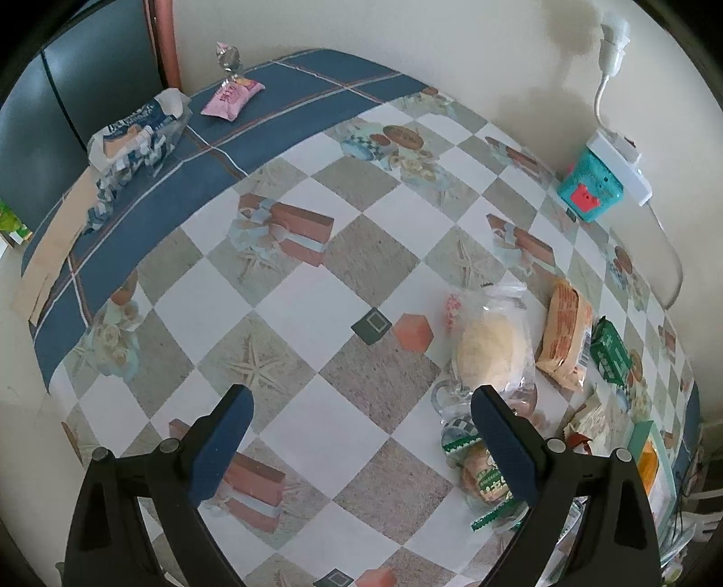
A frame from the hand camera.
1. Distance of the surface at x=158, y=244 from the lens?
20 cm
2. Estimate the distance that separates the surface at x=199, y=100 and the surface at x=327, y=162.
28 cm
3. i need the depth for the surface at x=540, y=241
26 cm
